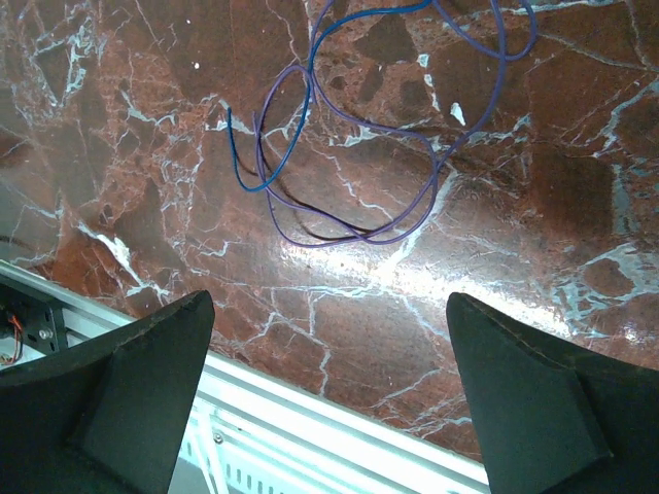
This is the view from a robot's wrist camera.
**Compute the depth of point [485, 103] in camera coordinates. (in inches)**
7.2in

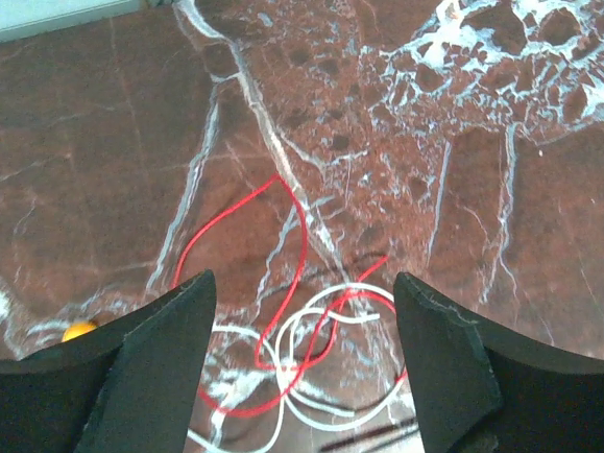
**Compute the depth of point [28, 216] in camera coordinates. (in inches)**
8.8in

